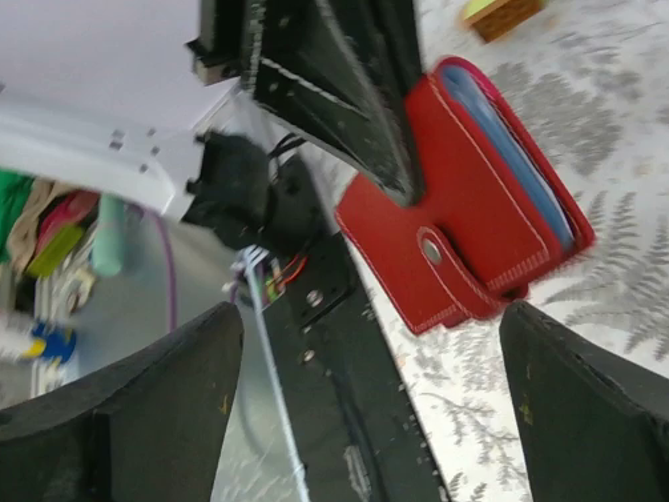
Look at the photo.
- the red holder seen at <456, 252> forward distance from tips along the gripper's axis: 5.2 cm.
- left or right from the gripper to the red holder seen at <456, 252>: Right.
